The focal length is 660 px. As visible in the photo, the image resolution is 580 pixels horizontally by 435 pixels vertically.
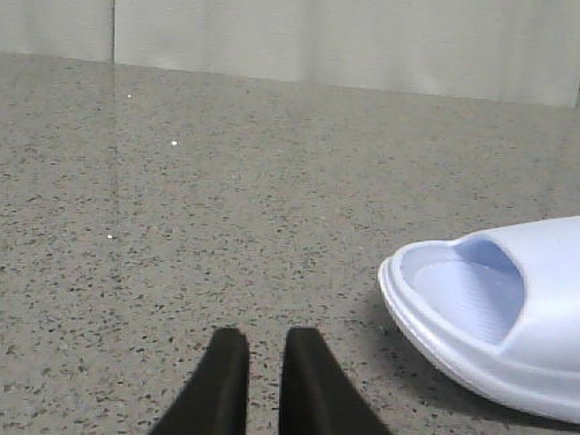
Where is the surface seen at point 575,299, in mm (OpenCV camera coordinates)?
(99, 28, 237)

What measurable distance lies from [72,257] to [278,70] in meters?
0.361

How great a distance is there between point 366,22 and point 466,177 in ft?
0.732

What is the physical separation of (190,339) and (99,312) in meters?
0.040

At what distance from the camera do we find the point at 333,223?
364 millimetres

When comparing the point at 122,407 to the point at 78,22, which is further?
the point at 78,22

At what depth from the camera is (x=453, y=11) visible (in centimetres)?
59.9

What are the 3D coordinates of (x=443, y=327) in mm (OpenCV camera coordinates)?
(53, 38, 233)

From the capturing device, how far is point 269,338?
0.267 meters

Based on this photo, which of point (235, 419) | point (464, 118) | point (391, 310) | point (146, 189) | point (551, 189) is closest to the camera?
point (235, 419)

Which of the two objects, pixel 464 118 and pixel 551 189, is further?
pixel 464 118

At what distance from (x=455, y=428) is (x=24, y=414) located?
144mm

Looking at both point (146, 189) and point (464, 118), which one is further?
point (464, 118)

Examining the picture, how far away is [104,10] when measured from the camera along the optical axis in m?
0.592

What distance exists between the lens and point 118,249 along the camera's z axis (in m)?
0.316

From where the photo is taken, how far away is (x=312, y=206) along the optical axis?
0.382m

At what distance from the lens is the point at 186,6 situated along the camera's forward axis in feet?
1.930

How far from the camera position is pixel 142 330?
0.862 ft

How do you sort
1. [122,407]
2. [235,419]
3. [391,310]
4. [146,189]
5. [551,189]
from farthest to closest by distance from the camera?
[551,189]
[146,189]
[391,310]
[122,407]
[235,419]

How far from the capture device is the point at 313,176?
0.421 m

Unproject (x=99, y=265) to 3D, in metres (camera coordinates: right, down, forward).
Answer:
(-0.087, 0.022, 0.301)

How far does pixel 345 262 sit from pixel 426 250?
50 millimetres
